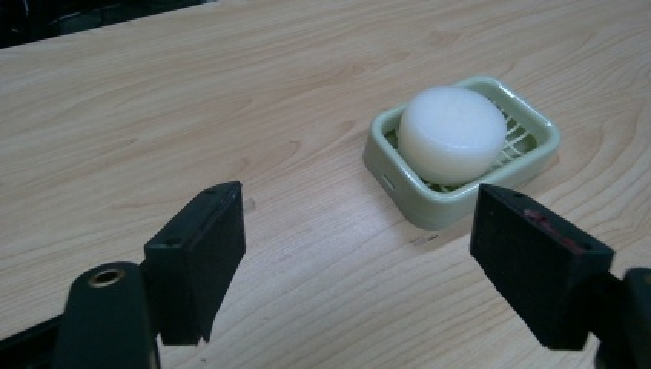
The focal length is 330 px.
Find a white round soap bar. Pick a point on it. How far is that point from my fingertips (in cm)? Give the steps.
Where the fingertips would meet: pixel (354, 206), depth ≈ 11.4 cm
White round soap bar: pixel (453, 125), depth ≈ 20.4 cm
Ahead = object depth − fingertip depth = 20.4 − 11.4 = 9.0 cm
Right of the fingertips ≈ 6.9 cm
Down from the fingertips ≈ -4.4 cm
Distance = √(ahead² + right² + down²) = √(9.0² + 6.9² + (-4.4)²) = 12.2 cm
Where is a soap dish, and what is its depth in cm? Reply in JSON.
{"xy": [432, 203], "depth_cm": 20.2}
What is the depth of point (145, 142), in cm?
26.2
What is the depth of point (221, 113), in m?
0.281
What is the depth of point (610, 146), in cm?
26.6
